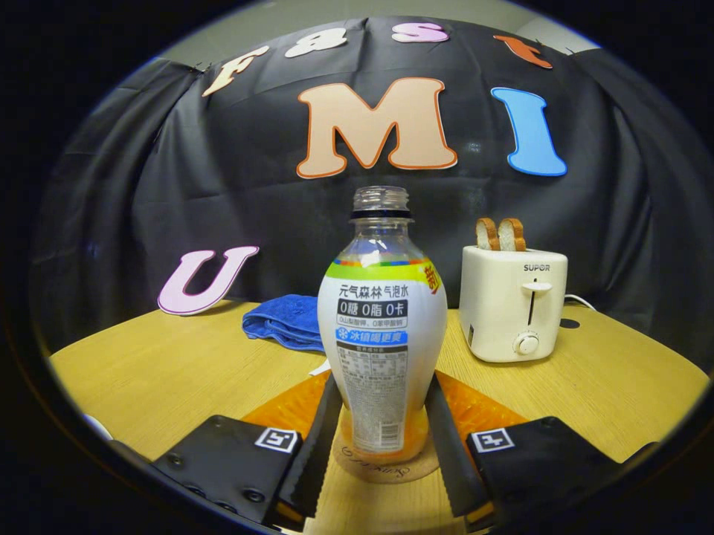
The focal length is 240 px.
closer: the towel near 282,321 or the toaster near 514,303: the toaster
depth to the spot at 468,136: 426 mm
the spot at 468,189 range from camera: 462 mm
d(the towel near 282,321, the toaster near 514,303): 367 mm
